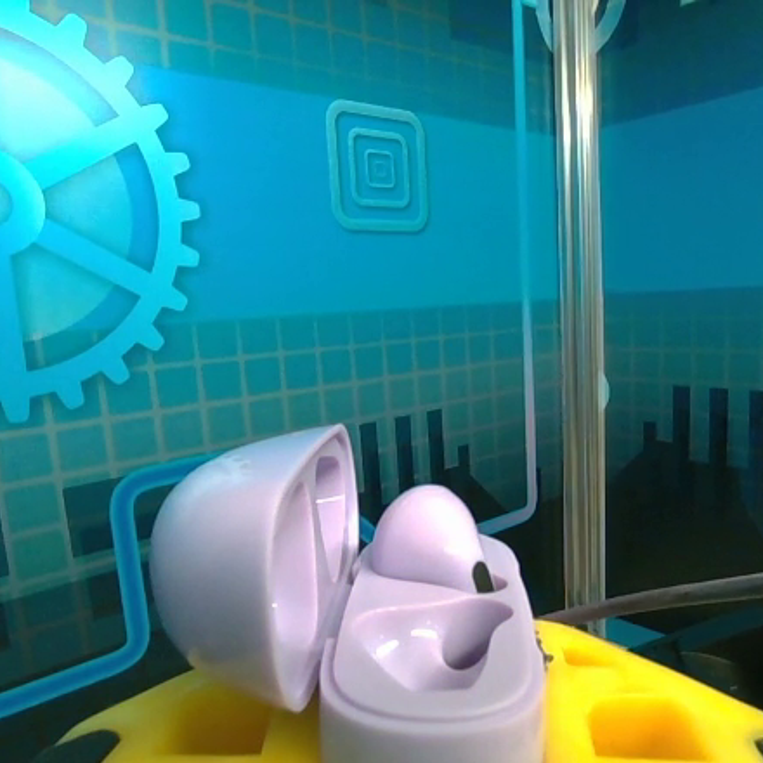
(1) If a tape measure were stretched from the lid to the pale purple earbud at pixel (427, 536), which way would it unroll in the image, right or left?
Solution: right
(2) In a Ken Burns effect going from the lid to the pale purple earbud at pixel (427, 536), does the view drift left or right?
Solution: right
